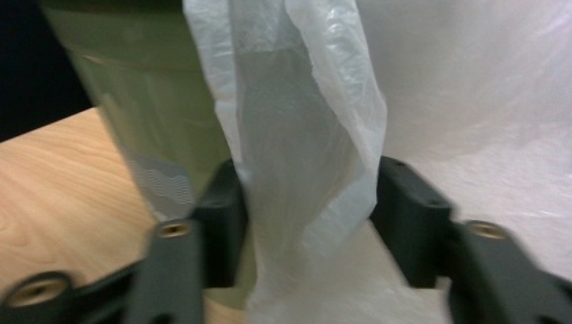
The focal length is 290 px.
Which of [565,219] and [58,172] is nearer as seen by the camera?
[565,219]

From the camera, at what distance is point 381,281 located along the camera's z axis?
208 mm

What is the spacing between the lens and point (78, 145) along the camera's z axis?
1.250 feet

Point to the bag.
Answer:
[304, 135]

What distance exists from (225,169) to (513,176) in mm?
321

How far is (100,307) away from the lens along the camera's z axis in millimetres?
61

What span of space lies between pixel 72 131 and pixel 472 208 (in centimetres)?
50.5

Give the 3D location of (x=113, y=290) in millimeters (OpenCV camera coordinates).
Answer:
(-37, 28, 63)

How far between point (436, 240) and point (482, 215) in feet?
0.794

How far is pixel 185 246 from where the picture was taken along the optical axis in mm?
63

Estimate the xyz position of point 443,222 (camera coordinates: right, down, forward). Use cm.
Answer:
(3.9, 1.4, 7.1)

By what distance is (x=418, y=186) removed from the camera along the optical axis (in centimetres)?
8.0

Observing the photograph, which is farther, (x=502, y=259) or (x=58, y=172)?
(x=58, y=172)

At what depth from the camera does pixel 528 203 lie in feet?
0.900

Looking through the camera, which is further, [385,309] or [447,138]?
[447,138]

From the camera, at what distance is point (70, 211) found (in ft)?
0.910

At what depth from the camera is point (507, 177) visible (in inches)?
11.61
